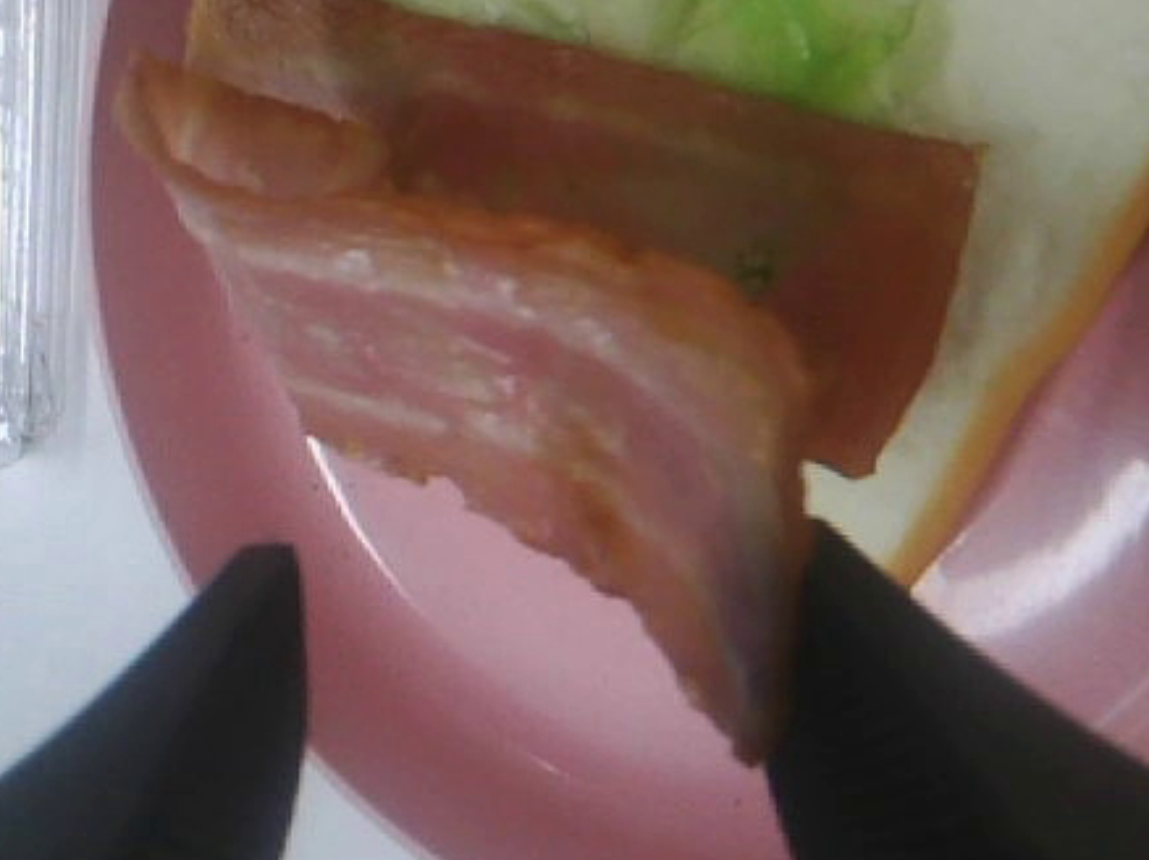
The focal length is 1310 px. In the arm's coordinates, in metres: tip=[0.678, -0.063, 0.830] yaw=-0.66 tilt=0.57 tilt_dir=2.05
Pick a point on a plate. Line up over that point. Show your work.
Plate: pixel (1145, 557)
Going straight down, the gripper lands at: (788, 429)
Offset right in the picture ~ 0.047 m
Offset up in the picture ~ -0.009 m
Picture right, in the arm's axes = (cos(yaw), sin(yaw)) = (cos(-0.66), sin(-0.66)) = (0.790, -0.613)
Picture up, in the arm's axes = (-sin(yaw), cos(yaw)) = (0.613, 0.790)
Move = offset right * picture right + offset up * picture up = 0.047 * (0.790, -0.613) + (-0.009) * (0.613, 0.790) = (0.032, -0.036) m
Goal = tip + move = (0.678, -0.063) + (0.032, -0.036) = (0.710, -0.099) m
Length of the move = sqrt(0.032**2 + (-0.036)**2) = 0.048 m
Lined up before moving (within 0.02 m)? 0.048 >= 0.02, so no
